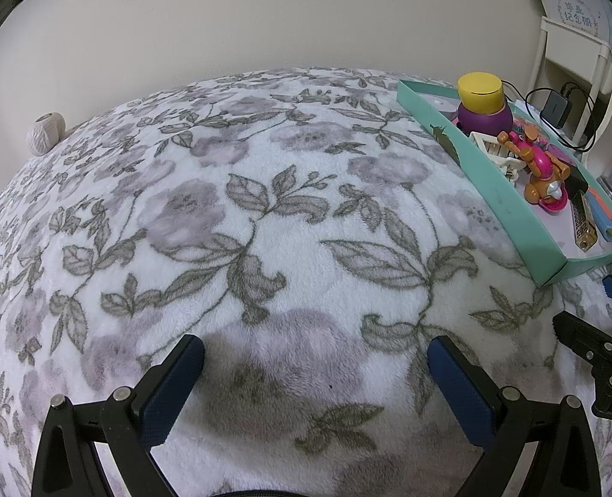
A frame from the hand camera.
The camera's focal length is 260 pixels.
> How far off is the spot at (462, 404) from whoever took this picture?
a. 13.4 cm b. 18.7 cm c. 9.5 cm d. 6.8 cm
d.
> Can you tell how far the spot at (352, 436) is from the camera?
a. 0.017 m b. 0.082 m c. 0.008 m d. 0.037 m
b.
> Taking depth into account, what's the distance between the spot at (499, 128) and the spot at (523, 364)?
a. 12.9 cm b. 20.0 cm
b.
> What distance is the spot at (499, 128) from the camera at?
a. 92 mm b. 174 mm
b.
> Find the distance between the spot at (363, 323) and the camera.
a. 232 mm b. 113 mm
b.
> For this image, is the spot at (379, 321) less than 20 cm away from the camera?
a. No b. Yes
b.
